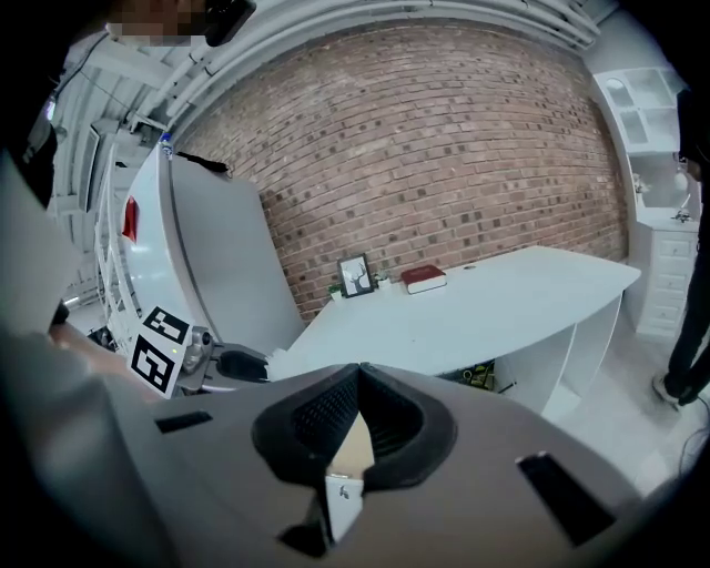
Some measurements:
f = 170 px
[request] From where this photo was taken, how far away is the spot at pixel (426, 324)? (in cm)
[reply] 43.1
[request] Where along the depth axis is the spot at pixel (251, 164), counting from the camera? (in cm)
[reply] 78.8
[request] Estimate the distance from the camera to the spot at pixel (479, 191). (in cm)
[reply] 68.3
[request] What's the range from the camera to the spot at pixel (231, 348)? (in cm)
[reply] 20.8
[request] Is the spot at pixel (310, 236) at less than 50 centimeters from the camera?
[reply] nope
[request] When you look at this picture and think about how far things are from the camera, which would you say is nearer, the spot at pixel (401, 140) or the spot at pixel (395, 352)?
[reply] spot at pixel (395, 352)
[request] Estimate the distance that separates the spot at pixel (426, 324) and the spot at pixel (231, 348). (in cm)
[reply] 43.4
